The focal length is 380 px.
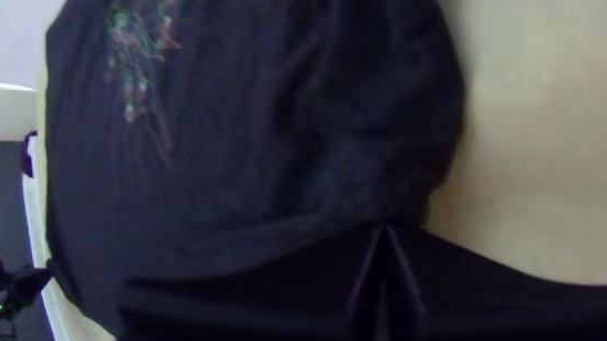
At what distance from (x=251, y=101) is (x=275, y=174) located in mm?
38

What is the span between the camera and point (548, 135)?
4.09 inches

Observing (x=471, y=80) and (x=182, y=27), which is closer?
(x=471, y=80)

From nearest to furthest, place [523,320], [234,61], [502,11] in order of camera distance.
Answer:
[523,320], [502,11], [234,61]

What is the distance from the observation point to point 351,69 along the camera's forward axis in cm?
14.0

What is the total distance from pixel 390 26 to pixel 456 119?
4.2 cm

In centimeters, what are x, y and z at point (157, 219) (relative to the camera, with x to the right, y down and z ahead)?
(-10.5, 3.6, 25.7)

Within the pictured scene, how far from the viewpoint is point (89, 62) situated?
1.250 feet

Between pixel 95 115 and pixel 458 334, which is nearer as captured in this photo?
pixel 458 334

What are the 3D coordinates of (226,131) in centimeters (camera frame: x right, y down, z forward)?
(-4.1, -2.0, 20.0)

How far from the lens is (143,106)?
275 mm

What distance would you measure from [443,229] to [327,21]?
96mm

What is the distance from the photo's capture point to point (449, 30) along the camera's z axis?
0.402ft

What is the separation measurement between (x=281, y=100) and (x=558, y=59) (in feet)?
0.372

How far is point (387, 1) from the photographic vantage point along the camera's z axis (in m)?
0.128

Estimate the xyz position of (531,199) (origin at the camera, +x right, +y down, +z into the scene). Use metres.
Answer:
(0.074, 0.011, 0.109)

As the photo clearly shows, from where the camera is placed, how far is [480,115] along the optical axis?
11.9 cm

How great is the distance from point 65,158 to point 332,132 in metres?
0.432

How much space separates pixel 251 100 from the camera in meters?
0.181

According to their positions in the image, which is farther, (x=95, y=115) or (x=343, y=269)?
(x=95, y=115)

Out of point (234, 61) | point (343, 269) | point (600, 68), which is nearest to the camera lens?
point (343, 269)

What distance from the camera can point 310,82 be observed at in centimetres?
15.5

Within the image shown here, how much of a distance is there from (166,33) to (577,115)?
25.6 centimetres
